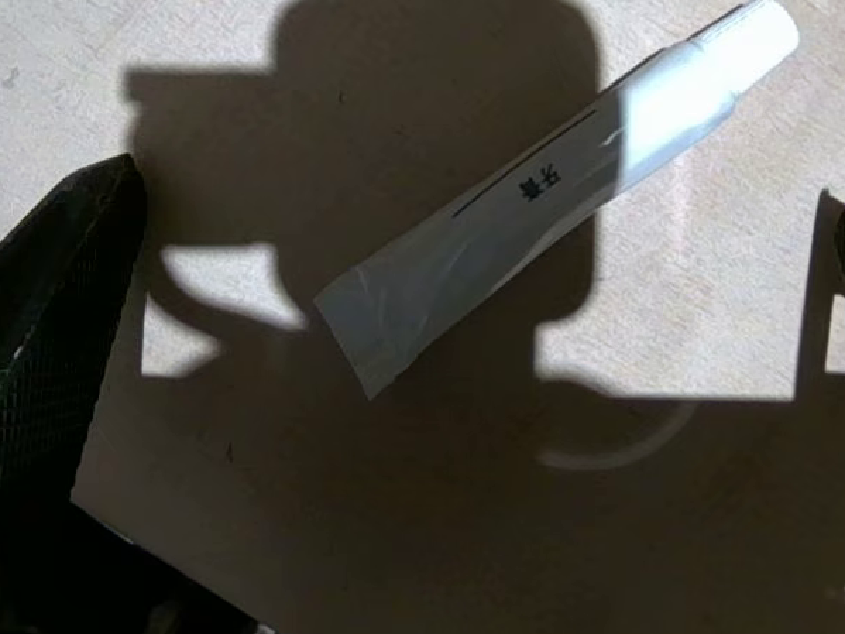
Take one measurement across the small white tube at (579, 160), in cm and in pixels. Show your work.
Real span ≈ 7.4 cm
Edges: (341, 349), (779, 4)
Span in the image = √((779 - 341)² + (349 - 4)²) = 558 px
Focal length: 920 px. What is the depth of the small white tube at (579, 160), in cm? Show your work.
Depth = focal length × real span / span in the image = 920 × 7.4 / 558 = 12.2 cm
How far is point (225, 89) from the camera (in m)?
0.13
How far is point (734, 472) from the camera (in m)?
0.14
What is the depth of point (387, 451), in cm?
13.4
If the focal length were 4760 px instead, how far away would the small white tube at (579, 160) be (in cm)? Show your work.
Depth = focal length × real span / span in the image = 4760 × 7.4 / 558 = 63.1 cm
